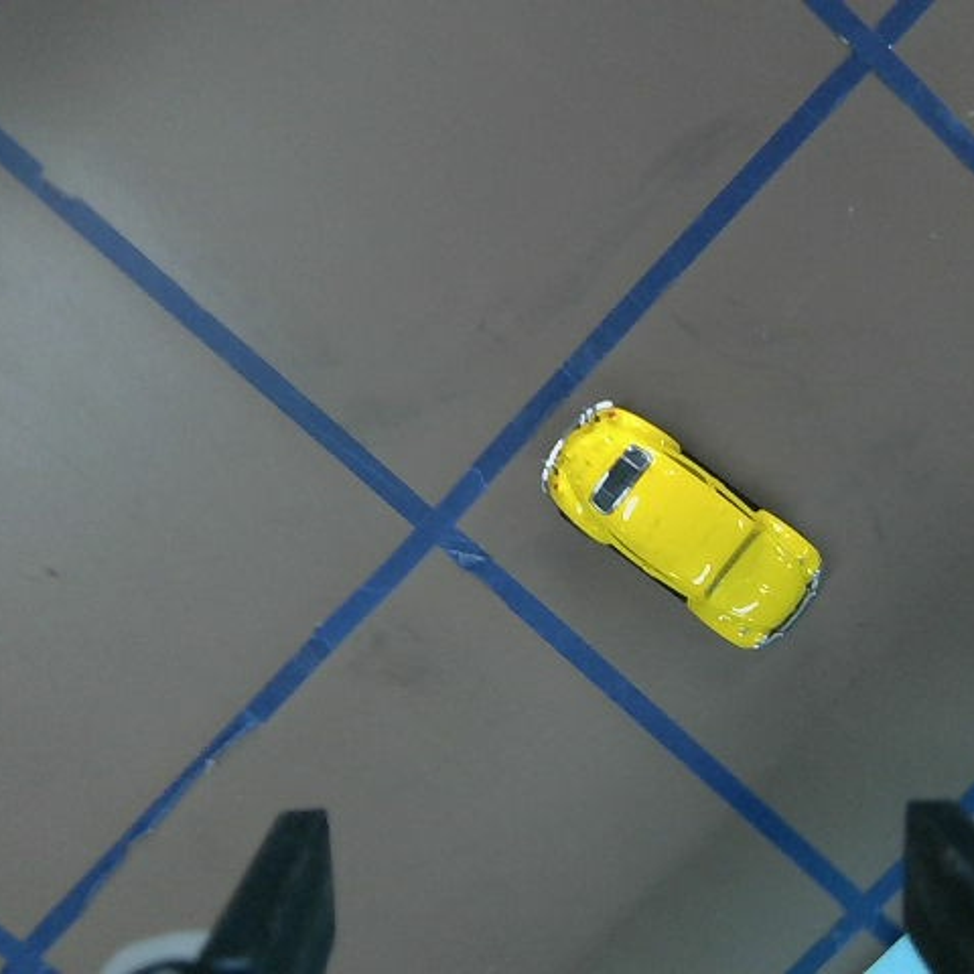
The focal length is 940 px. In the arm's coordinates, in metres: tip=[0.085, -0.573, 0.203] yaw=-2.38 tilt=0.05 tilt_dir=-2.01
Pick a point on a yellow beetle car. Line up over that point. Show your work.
Yellow beetle car: pixel (621, 477)
Going straight down, the gripper lands at: (548, 597)
Gap right in the image ≈ 0.024 m
Gap up in the image ≈ 0.049 m
Image right, in the arm's axes = (cos(yaw), sin(yaw)) = (cos(-2.38), sin(-2.38)) = (-0.724, -0.690)
Image up, in the arm's axes = (-sin(yaw), cos(yaw)) = (0.690, -0.724)
Move = gap right · image right + gap up · image up = 0.024 · (-0.724, -0.690) + 0.049 · (0.690, -0.724) = (0.016, -0.052) m
Goal = tip + move = (0.085, -0.573) + (0.016, -0.052) = (0.101, -0.625) m
Distance to move = √(0.016² + (-0.052)²) = 0.054 m
Lined up to begin with (within 0.02 m)? 0.054 ≥ 0.02, so no
